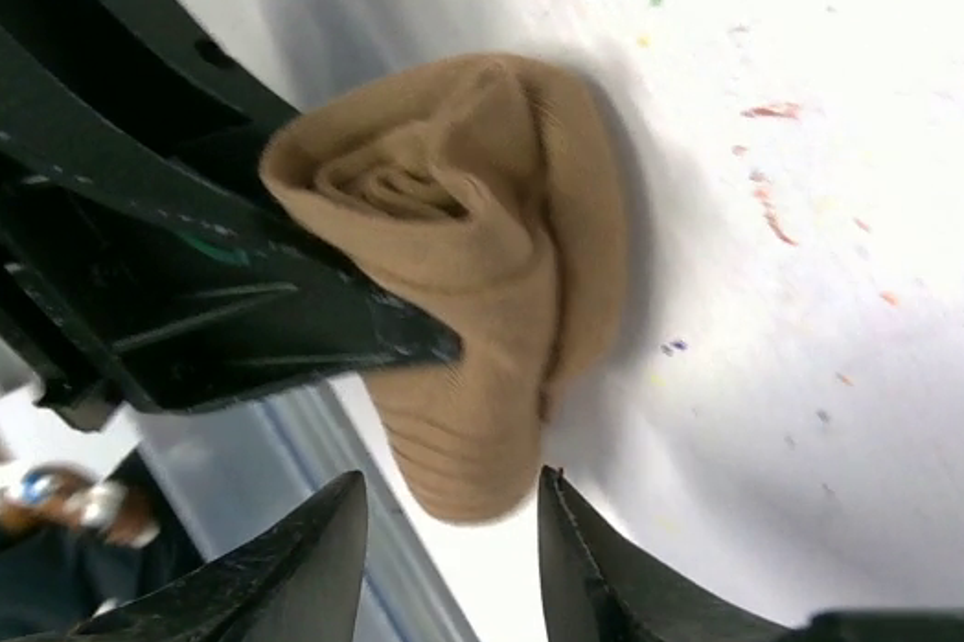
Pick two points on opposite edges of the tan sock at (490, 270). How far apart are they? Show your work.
Physical size ≈ 7.7 cm
Edge pixels: (397, 76), (553, 401)
Size in pixels = √((553 − 397)² + (401 − 76)²) = 361 px
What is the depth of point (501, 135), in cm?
13.2
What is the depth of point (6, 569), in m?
1.181
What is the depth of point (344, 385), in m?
0.298
